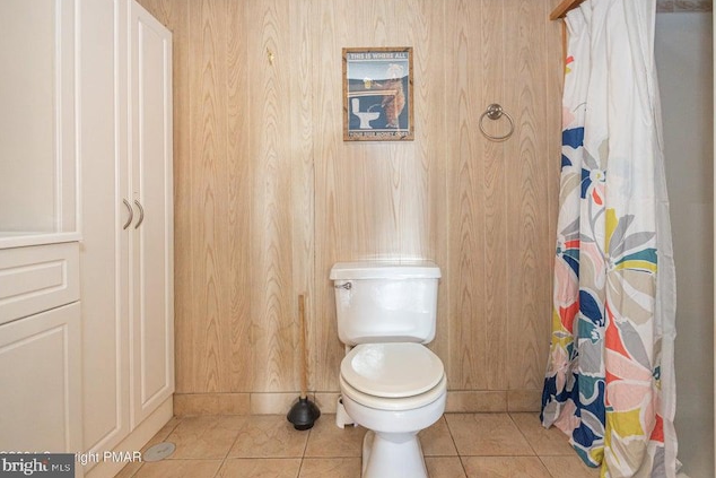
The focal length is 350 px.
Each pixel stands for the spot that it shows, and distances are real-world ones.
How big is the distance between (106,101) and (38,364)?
0.92m

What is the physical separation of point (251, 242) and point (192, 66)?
941 mm

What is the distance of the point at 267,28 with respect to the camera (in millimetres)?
1789

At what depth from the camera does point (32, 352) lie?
986mm

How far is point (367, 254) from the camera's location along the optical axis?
1.80 m

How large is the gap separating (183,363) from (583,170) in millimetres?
2116

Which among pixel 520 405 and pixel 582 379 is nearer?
pixel 582 379

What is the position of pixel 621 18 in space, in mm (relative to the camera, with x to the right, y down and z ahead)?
(999, -835, 1336)

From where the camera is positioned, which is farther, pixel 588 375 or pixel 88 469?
pixel 588 375

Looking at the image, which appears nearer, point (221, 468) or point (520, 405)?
point (221, 468)

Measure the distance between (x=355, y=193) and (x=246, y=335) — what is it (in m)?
0.91

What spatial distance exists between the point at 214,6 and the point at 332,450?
2196 millimetres

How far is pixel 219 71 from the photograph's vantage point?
179 centimetres

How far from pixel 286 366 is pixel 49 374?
0.98 meters

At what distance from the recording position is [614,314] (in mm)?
1305

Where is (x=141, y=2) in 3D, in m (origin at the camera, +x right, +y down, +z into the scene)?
(-1.11, -1.21, 1.81)

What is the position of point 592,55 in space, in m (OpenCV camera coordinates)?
(1.01, -0.79, 1.52)

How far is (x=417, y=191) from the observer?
1803 mm

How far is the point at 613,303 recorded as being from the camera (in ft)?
4.31

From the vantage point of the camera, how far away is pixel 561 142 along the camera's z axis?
1.75m

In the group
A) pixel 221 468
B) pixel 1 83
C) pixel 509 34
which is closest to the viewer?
pixel 1 83

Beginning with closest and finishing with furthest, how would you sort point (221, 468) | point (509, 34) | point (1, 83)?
point (1, 83)
point (221, 468)
point (509, 34)

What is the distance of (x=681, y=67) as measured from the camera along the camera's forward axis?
148 cm
